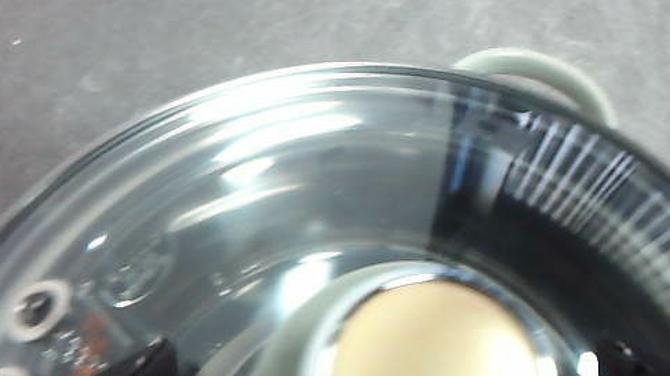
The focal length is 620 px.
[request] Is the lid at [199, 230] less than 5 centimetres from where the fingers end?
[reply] no
